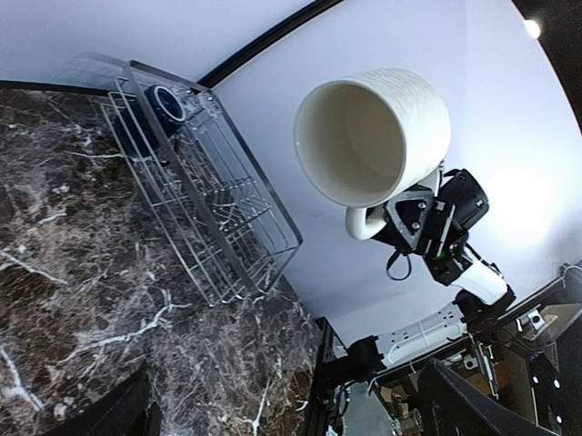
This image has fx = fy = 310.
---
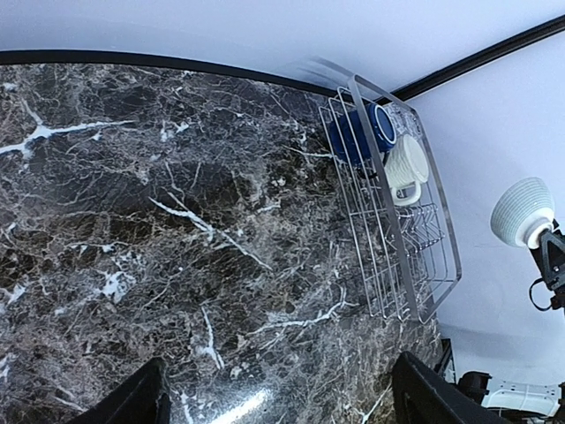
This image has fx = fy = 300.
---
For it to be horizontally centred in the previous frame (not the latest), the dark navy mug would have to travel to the right.
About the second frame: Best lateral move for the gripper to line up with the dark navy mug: right.
